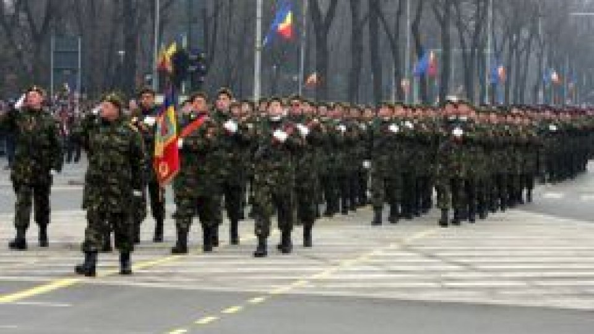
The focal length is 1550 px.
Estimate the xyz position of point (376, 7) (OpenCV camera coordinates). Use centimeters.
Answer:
(314, -630, 6138)

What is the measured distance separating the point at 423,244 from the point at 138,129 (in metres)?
6.48

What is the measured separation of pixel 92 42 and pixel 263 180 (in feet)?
175

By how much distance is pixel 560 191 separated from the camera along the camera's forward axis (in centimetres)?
4144

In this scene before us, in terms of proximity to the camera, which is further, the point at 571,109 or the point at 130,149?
the point at 571,109

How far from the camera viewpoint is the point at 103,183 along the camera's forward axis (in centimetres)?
1622

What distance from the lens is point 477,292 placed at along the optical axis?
15.8m

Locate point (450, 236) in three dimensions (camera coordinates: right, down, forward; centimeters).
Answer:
(235, 107, 2377)

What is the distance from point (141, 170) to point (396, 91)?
2176 inches

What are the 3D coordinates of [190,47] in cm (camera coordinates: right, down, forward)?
(-439, -493, 6388)

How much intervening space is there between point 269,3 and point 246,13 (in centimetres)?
130

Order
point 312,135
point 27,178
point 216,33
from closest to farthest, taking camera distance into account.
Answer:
point 27,178, point 312,135, point 216,33

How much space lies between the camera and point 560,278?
1742 centimetres

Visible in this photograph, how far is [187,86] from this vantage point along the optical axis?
4716cm

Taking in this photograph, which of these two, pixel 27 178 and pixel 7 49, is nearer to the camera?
pixel 27 178

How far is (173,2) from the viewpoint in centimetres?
6744

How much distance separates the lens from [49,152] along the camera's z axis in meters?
18.9

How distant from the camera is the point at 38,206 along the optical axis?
19.0m

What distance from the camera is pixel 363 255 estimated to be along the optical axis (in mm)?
19719

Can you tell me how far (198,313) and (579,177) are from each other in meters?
38.5

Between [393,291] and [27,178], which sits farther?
[27,178]

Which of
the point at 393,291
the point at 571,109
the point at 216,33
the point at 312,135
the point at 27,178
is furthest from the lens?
the point at 216,33

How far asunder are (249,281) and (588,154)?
37912mm
